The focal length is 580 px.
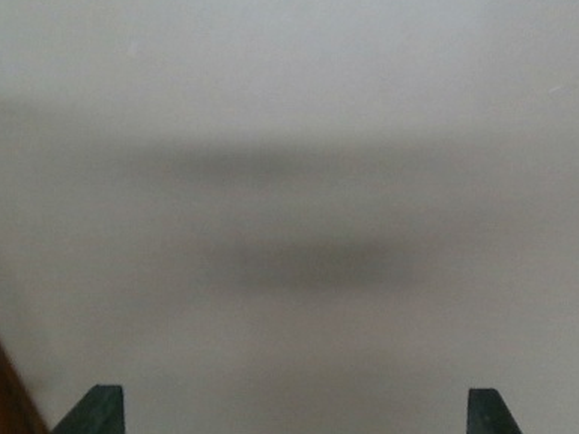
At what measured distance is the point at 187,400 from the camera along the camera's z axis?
55.8cm

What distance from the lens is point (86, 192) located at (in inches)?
19.59

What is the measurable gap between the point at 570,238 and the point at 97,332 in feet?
1.385

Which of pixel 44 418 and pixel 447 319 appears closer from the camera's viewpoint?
pixel 447 319

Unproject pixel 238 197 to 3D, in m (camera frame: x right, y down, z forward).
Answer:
(-0.041, -0.017, 0.489)

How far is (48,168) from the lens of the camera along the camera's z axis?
0.493 metres

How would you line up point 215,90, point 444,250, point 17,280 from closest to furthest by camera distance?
point 215,90 → point 444,250 → point 17,280

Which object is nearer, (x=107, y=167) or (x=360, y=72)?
(x=360, y=72)

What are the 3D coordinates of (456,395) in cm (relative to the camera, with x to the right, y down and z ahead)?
(15.4, 16.5, 53.7)

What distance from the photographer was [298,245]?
500 millimetres

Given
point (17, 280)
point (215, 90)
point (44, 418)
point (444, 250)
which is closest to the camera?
point (215, 90)

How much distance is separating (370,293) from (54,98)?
0.306 m

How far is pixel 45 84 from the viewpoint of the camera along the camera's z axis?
469 mm

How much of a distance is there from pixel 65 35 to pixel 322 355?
343 millimetres

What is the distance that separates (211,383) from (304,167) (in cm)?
22.3

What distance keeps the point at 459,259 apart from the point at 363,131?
0.139 m

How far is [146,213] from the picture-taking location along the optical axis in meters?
0.500

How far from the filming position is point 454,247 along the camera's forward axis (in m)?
0.490

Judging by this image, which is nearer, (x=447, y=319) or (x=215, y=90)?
(x=215, y=90)

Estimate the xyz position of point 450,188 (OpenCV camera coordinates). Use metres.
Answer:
(0.133, -0.024, 0.473)

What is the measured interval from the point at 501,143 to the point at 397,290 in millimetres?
154

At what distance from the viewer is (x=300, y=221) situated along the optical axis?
0.492 meters

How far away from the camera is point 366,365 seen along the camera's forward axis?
53.3cm
